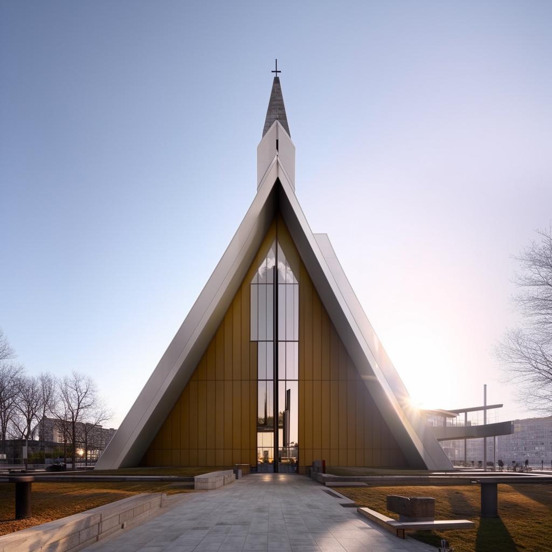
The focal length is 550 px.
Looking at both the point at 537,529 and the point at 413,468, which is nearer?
the point at 537,529

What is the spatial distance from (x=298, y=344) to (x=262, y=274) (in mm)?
3993

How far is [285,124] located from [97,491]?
22323 mm

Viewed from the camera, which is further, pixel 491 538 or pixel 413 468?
pixel 413 468

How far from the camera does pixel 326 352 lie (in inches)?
1067

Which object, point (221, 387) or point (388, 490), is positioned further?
point (221, 387)

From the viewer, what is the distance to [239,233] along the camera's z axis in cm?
2262

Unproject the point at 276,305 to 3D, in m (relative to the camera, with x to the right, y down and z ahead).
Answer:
(0.04, 1.51, 27.53)

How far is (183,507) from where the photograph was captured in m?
12.1

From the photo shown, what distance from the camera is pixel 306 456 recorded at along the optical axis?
26188mm

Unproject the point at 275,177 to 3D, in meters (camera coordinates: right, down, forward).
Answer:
(-0.04, -4.34, 23.97)

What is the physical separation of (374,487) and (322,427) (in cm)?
1019

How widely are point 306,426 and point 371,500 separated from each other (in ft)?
44.4

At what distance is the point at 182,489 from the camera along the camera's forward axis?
53.1 ft

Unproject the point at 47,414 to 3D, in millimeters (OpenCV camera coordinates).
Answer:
(-22593, 13684, 54094)

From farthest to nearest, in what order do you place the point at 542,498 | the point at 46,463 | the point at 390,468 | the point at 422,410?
1. the point at 46,463
2. the point at 422,410
3. the point at 390,468
4. the point at 542,498

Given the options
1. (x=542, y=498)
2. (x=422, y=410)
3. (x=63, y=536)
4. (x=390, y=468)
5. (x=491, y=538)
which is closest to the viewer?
(x=63, y=536)

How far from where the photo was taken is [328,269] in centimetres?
2336

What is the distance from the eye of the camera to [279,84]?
31.5 metres

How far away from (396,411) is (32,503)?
14805mm

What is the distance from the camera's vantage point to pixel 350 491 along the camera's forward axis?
600 inches

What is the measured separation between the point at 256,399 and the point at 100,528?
18.3 m

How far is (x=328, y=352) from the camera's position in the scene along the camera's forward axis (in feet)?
88.9
